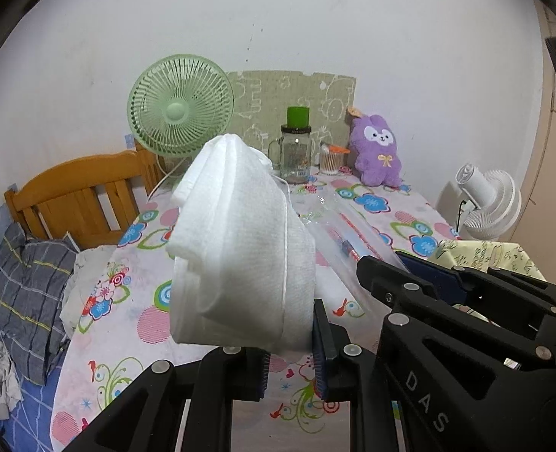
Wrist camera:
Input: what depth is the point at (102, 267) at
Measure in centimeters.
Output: 43.6
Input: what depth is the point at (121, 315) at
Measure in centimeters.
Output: 25.2
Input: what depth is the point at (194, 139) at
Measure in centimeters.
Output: 41.5
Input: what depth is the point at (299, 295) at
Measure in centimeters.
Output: 8.3
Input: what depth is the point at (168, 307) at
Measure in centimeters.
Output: 27.0
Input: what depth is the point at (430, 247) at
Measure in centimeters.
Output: 36.4
